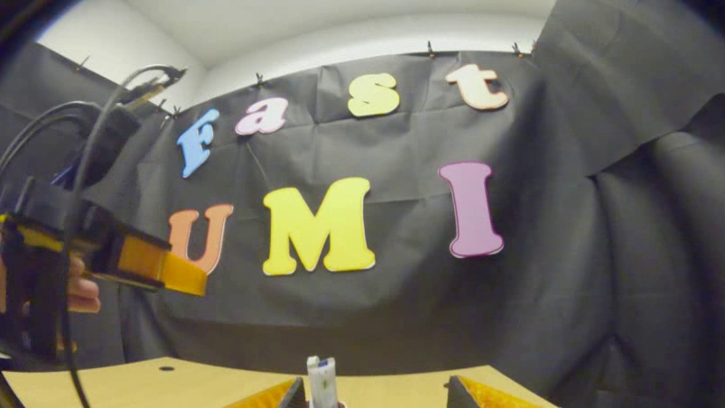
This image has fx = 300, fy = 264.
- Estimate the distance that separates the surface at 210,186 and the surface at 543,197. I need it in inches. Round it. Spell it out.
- forty-six inches
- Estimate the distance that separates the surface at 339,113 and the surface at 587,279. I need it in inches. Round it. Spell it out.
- forty-one inches
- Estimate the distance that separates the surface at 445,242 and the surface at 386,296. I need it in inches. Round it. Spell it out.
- nine inches
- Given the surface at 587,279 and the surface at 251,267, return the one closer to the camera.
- the surface at 587,279
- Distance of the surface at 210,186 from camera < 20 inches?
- no
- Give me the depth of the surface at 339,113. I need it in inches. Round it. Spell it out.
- forty-two inches
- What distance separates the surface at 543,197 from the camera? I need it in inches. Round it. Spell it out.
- twenty-nine inches
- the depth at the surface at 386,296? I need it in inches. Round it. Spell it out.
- twenty-eight inches
